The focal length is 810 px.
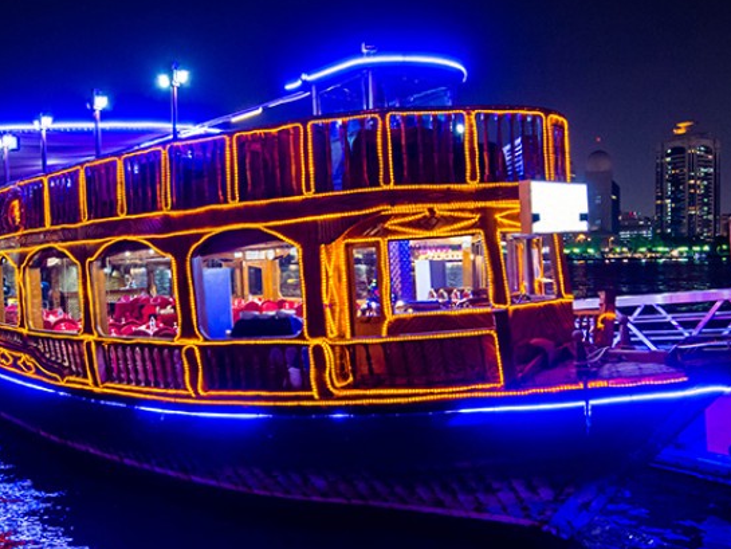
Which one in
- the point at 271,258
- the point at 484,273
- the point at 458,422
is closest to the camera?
the point at 458,422

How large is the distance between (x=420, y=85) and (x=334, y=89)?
1.10 meters

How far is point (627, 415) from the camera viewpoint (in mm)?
7989

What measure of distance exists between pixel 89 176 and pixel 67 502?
4.46 metres

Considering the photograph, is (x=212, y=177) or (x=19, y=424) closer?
(x=212, y=177)

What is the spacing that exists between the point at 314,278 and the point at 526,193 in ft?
7.87

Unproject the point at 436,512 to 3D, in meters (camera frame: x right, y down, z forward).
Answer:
(0.76, 2.54, 8.69)

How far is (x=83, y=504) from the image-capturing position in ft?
35.5

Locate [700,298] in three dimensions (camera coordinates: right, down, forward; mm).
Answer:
(6380, 459, 15599)

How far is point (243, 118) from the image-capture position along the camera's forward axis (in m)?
13.4

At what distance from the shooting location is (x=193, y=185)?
961 cm

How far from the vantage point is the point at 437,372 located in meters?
8.45

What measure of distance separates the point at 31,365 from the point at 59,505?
9.06 ft

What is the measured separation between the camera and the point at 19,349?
42.8 ft

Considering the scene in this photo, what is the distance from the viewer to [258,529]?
31.3ft

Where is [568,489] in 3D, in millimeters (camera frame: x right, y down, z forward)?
(2037, 2161, 8201)

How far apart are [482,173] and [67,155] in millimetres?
10820

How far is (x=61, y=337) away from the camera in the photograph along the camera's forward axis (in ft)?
38.7

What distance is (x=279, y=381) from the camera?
29.7 feet

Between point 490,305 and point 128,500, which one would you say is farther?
point 128,500

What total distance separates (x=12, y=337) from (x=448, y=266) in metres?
7.48

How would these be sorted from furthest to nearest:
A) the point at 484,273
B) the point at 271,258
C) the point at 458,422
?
1. the point at 271,258
2. the point at 484,273
3. the point at 458,422
